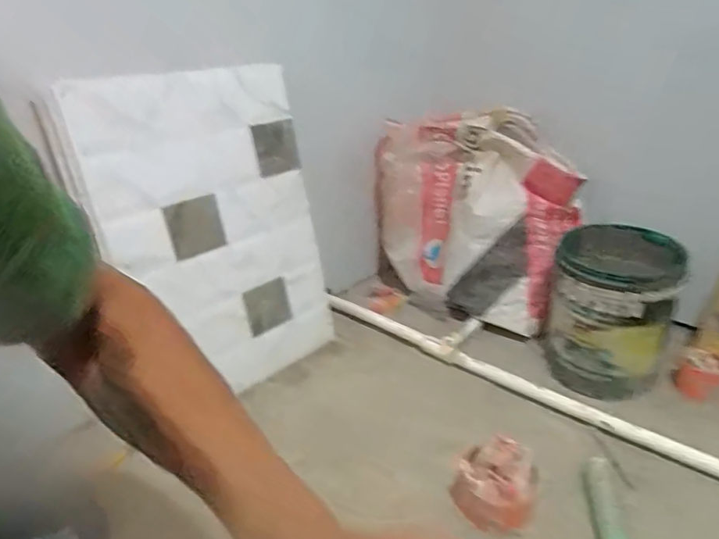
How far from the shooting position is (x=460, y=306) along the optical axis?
912 mm

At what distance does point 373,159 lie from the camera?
0.97m

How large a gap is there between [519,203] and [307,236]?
0.35 m

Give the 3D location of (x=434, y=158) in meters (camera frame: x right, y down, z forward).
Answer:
(0.132, -0.196, 0.914)

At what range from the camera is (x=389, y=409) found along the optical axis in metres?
0.77

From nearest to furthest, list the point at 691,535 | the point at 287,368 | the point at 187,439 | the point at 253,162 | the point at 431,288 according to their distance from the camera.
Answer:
1. the point at 187,439
2. the point at 691,535
3. the point at 253,162
4. the point at 287,368
5. the point at 431,288

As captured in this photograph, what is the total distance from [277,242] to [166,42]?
1.002 feet

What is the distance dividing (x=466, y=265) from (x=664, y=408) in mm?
368

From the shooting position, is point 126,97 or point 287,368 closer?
point 126,97

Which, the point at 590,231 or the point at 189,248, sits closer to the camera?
the point at 189,248

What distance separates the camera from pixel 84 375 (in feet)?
1.13

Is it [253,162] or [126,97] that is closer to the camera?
[126,97]

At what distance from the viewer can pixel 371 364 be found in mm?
859

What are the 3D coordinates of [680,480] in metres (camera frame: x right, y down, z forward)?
(0.380, 0.250, 0.591)

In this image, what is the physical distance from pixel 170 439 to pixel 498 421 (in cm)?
51.1

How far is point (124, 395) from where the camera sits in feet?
1.11

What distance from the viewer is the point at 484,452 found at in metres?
0.57

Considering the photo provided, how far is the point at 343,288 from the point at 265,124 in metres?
0.40

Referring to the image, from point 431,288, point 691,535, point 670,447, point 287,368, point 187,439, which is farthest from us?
point 431,288

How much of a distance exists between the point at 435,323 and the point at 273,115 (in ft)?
1.54

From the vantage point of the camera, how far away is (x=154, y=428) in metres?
0.33

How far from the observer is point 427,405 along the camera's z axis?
2.525 ft

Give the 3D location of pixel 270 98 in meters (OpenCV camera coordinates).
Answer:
(-0.125, -0.244, 0.758)
